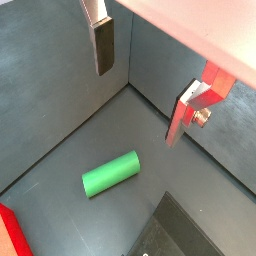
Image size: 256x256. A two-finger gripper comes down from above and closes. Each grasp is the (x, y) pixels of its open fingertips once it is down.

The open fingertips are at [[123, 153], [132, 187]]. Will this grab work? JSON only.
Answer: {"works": true}

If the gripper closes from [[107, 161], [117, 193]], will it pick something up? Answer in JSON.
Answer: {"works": true}

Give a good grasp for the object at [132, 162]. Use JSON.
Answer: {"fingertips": [[108, 155], [122, 199]]}

